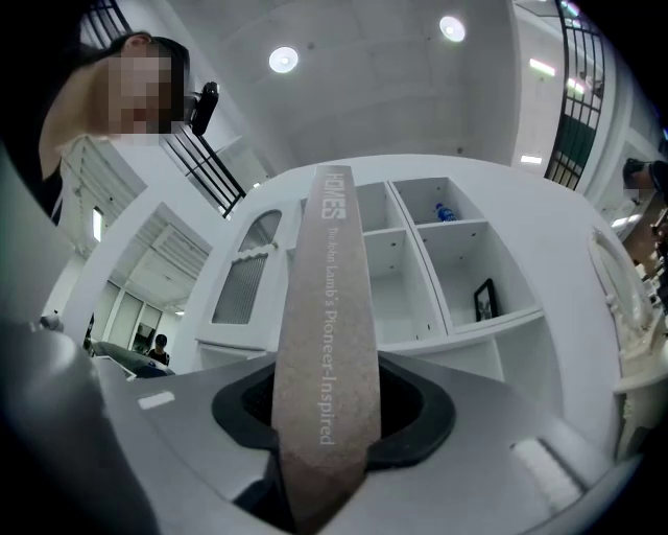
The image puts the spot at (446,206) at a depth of 63.1 centimeters.
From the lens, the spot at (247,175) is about 311.4 centimeters away.
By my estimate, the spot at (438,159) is 116.5 centimeters from the camera.
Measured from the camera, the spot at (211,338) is 38.2 centimeters away.
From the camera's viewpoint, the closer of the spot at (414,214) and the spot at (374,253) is the spot at (374,253).
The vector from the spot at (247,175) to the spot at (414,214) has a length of 392.7 centimeters.
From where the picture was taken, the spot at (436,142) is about 297.8 centimeters away.
